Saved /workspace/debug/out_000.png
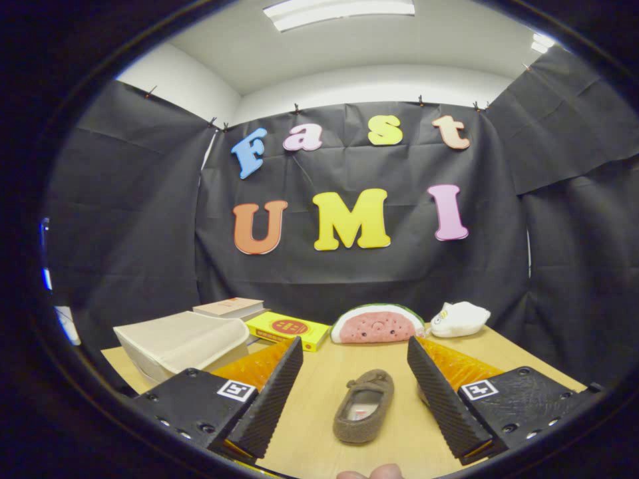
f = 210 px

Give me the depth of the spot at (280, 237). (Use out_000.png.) 42.1 inches
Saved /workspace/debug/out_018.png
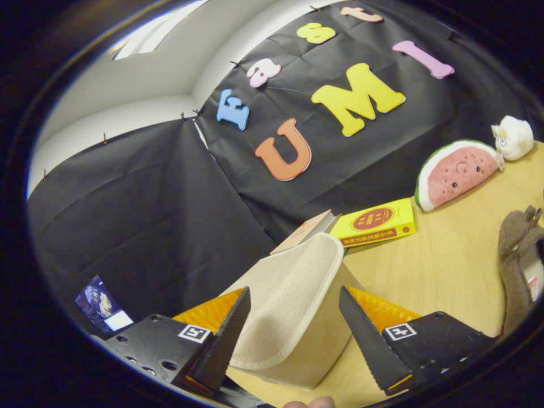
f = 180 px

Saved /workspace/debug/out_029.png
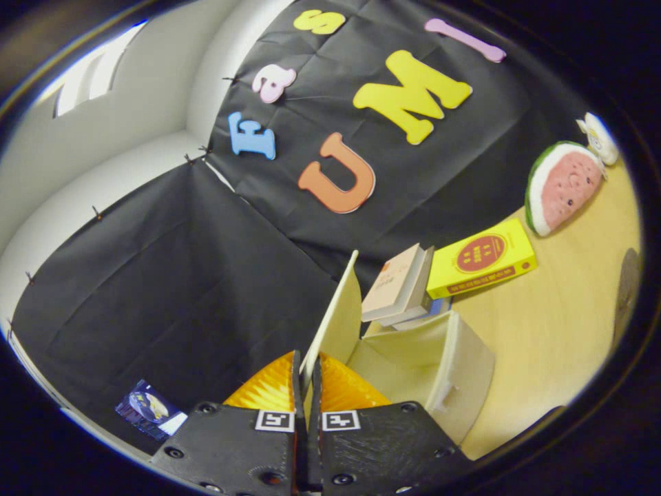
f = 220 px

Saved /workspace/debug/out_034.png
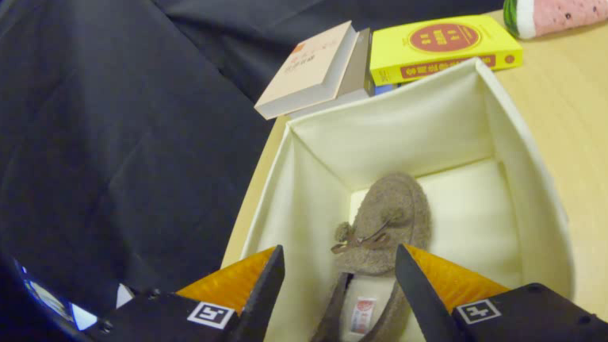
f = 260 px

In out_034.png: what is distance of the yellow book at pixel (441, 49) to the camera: 13.0 inches
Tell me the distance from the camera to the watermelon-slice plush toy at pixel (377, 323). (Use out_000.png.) 23.3 inches
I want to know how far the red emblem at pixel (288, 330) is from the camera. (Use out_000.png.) 25.3 inches
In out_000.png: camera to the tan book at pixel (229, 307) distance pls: 29.9 inches
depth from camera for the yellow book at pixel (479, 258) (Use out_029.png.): 17.1 inches
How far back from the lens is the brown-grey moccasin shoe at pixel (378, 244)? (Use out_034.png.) 9.1 inches
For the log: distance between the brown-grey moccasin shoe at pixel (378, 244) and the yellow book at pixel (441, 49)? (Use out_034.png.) 14.2 inches
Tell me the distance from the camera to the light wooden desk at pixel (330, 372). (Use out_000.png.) 17.5 inches
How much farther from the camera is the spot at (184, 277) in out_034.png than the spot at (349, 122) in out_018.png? 6.4 inches
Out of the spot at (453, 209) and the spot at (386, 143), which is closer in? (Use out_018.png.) the spot at (453, 209)
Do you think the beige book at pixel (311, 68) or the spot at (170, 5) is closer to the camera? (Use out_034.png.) the beige book at pixel (311, 68)
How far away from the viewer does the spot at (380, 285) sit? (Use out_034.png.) 9.4 inches
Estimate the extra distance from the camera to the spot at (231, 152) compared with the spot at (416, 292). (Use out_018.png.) 39.2 inches
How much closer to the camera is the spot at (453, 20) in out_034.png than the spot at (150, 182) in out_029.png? 22.4 inches
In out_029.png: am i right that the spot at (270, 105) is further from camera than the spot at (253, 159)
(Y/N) N
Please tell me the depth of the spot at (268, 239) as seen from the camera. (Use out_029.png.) 44.1 inches
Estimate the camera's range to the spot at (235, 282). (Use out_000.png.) 43.3 inches
